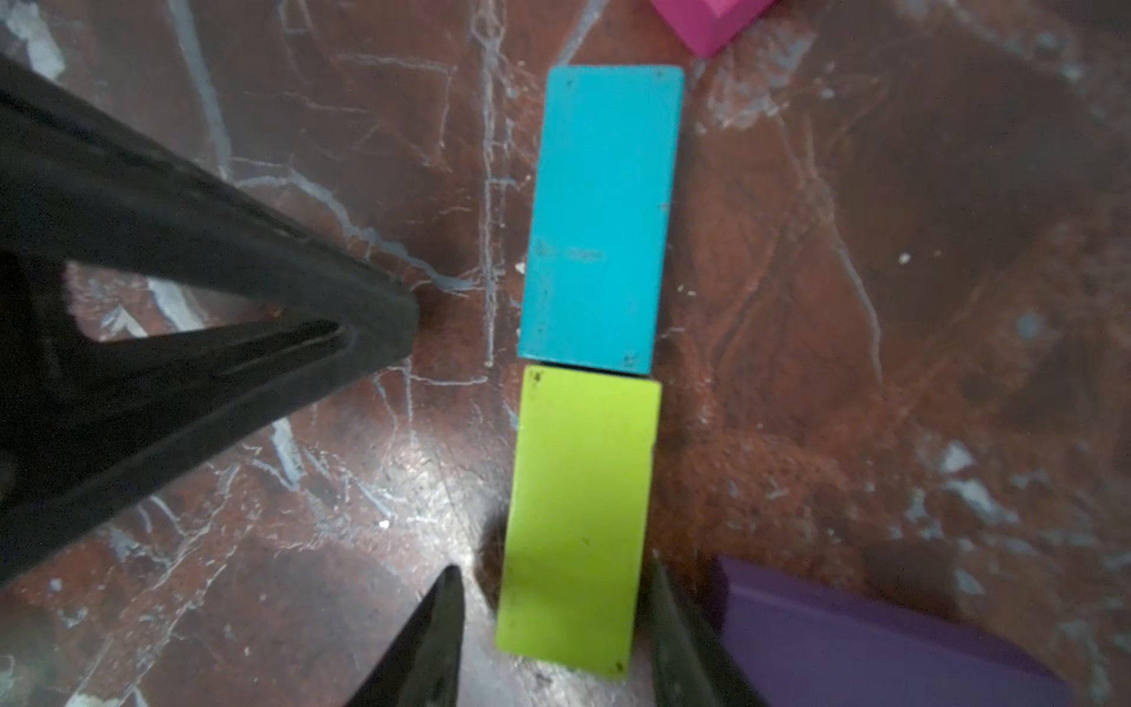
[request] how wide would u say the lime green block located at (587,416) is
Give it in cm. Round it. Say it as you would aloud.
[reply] three centimetres
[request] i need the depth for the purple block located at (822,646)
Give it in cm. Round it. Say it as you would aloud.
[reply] eight centimetres
